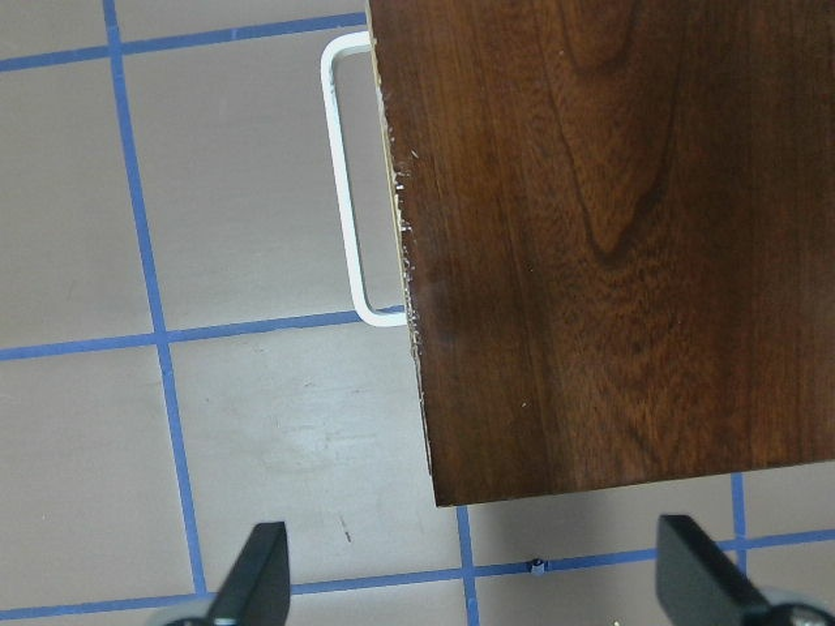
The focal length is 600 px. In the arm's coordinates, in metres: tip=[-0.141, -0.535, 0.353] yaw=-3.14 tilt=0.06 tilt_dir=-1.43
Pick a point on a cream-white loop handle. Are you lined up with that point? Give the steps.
Cream-white loop handle: at (358, 42)
Where the gripper would land: (450, 412)
Offset right in the image ≈ -0.047 m
Offset up in the image ≈ 0.201 m
Image right, in the arm's axes = (cos(yaw), sin(yaw)) = (cos(-3.14), sin(-3.14)) = (-1.000, -0.002)
Image up, in the arm's axes = (-sin(yaw), cos(yaw)) = (0.002, -1.000)
Move = offset right × image right + offset up × image up = -0.047 × (-1.000, -0.002) + 0.201 × (0.002, -1.000) = (0.047, -0.201) m
New position = tip + move = (-0.141, -0.535) + (0.047, -0.201) = (-0.094, -0.736) m
Length of the move = √(0.047² + (-0.201)²) = 0.206 m
Lined up (within 0.02 m)? 0.206 ≥ 0.02, so no
